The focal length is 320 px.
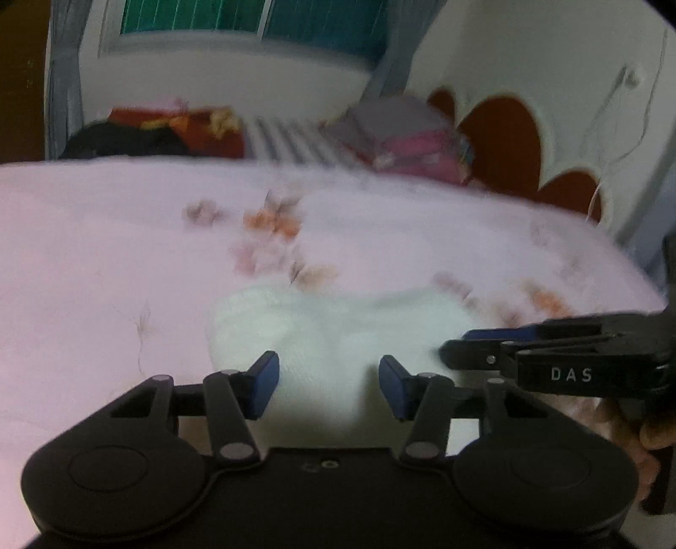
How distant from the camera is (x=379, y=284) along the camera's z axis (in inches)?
10.70

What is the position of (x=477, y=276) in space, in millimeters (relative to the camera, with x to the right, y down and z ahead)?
(167, -13, 336)

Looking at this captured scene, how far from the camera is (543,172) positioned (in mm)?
1115

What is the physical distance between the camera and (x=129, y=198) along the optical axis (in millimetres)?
262

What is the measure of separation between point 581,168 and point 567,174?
3.08 inches

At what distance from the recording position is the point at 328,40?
53.90 inches

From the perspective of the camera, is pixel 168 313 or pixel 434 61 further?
pixel 434 61

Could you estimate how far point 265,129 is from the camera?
54.04 inches

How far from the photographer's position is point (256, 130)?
1322 mm

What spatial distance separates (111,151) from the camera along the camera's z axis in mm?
639

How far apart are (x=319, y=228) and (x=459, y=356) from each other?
0.599 ft

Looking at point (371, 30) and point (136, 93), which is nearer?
point (136, 93)

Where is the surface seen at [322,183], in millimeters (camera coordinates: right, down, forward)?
(-14, -137, 395)

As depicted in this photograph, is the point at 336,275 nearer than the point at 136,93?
Yes

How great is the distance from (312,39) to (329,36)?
0.345 ft

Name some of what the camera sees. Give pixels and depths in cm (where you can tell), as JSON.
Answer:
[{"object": "cloth", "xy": [321, 334]}, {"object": "floral sheet", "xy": [106, 254], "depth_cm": 20.5}]

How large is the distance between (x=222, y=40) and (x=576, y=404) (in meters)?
1.851

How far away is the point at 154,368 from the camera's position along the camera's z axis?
160 mm
